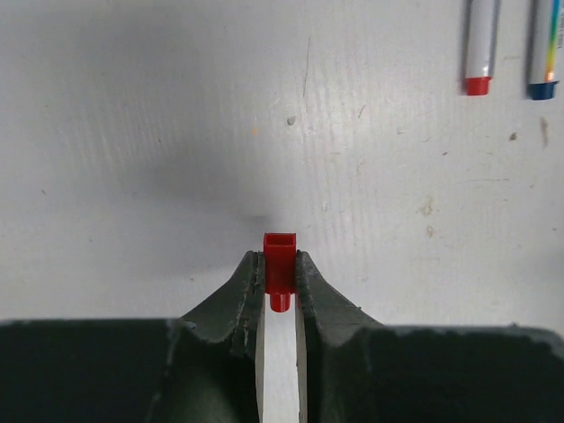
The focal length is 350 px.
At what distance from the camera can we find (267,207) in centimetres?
16.7

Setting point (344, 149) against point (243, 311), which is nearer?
point (243, 311)

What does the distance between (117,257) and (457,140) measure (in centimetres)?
17.1

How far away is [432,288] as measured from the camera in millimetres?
192

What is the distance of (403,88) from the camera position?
0.517 ft

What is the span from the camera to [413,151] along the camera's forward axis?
167 millimetres

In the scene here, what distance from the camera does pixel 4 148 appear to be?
14.5cm

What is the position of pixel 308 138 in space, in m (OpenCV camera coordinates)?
(0.012, -0.033, 0.159)

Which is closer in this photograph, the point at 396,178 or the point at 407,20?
the point at 407,20

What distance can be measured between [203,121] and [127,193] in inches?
1.86

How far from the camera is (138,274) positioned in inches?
6.65

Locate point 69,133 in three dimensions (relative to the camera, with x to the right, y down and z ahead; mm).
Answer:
(-89, -33, 147)

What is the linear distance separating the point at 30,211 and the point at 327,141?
0.136 m

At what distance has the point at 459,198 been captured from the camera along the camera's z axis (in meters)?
0.177

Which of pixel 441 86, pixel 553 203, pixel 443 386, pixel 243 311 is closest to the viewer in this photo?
pixel 443 386

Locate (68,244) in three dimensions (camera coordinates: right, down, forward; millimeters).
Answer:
(-98, 15, 161)

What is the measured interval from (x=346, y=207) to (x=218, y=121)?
72 millimetres

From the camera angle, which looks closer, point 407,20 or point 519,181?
point 407,20

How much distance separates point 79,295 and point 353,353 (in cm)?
16.9

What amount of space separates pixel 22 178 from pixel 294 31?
131 mm

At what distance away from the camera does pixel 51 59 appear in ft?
0.452

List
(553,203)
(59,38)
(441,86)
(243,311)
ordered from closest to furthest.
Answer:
(243,311), (59,38), (441,86), (553,203)

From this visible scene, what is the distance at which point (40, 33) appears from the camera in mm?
135
